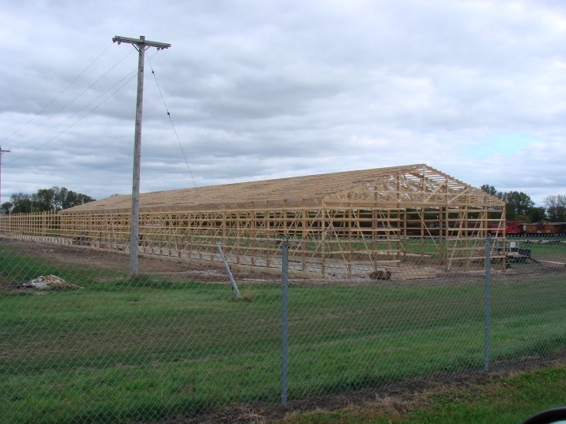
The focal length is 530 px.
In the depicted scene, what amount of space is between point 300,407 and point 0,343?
533 centimetres

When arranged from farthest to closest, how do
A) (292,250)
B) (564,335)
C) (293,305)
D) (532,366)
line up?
(292,250), (293,305), (564,335), (532,366)

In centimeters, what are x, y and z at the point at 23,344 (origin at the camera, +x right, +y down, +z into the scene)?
(-396, 203, 815)

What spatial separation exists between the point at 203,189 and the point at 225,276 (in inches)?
952

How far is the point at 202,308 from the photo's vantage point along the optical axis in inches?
437

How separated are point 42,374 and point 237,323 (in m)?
3.98

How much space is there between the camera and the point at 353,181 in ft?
74.5

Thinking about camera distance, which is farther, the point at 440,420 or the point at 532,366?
the point at 532,366

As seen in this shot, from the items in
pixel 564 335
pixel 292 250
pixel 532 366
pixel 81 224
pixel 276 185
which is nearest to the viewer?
pixel 532 366

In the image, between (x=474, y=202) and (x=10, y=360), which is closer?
(x=10, y=360)

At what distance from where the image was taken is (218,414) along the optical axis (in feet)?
16.5

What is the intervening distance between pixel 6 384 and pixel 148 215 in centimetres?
3214

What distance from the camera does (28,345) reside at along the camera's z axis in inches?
318

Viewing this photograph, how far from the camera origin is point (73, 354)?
7.45 meters

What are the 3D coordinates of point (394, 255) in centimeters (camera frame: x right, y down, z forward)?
(532, 209, 2512)

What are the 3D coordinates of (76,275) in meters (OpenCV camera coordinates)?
(-7.07, 2.17, 18.24)

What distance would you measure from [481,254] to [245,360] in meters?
22.1

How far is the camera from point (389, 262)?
74.0 feet

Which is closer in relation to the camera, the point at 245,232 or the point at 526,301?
the point at 526,301

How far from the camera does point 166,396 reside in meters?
5.29

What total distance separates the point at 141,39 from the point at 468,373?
676 inches

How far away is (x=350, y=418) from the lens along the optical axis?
4906mm

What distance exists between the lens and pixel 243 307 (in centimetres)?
1149
